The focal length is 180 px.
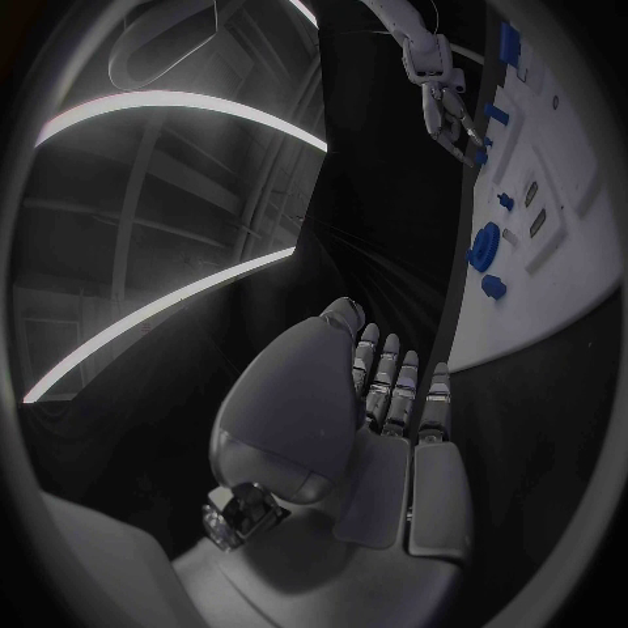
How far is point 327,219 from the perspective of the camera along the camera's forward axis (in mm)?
1450

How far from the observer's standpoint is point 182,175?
1401mm

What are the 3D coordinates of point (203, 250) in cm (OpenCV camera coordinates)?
(-157.9, -71.6, 214.5)

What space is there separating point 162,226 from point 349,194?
2.023 metres

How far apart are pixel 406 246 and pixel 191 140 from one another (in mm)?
2366

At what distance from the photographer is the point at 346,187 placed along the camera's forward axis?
1389mm

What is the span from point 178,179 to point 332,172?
164.5cm

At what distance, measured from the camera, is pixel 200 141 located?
145.4 centimetres

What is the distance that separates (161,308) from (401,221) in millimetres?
1930

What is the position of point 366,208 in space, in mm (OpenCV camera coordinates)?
(388, -665, 1283)

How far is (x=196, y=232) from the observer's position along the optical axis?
1.921 metres

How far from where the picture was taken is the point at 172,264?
185.3cm

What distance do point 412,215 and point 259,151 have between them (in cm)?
229.0

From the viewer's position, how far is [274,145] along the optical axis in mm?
2116

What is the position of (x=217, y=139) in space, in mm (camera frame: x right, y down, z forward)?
(-1222, -1729, 1604)

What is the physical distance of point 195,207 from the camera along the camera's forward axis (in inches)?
69.33

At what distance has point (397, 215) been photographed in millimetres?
1159

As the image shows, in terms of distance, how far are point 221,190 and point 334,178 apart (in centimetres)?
146.9
